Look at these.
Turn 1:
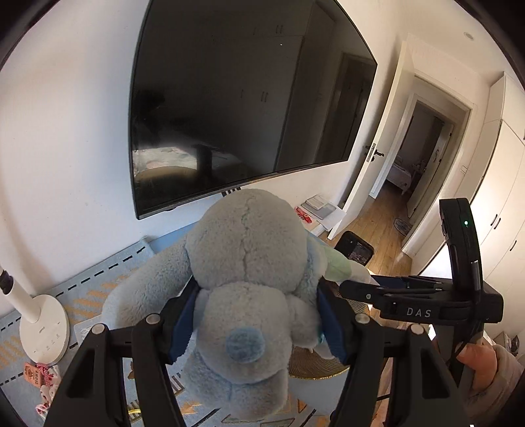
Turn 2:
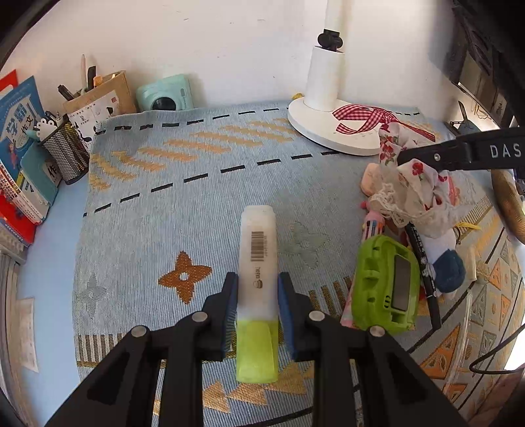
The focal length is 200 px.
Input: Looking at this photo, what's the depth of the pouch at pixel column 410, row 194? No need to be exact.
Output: Around 95 mm
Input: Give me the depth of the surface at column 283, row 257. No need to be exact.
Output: Around 157 mm
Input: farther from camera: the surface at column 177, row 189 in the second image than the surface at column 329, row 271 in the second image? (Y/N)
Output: Y
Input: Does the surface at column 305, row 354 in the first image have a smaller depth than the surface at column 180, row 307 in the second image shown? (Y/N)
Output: N
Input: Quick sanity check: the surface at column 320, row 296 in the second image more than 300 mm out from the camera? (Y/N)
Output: N
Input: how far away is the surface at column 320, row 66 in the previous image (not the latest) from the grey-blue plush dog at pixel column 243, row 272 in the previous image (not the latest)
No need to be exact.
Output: Around 530 mm
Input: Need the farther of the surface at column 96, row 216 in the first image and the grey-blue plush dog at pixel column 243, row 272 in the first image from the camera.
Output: The surface at column 96, row 216 in the first image
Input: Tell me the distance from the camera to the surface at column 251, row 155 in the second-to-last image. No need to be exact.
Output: Around 393 mm
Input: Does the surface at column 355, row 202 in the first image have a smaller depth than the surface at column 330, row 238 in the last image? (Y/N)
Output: N
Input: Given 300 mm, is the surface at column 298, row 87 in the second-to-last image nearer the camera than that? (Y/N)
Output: N
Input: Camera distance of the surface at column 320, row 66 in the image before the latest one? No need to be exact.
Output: Around 370 mm
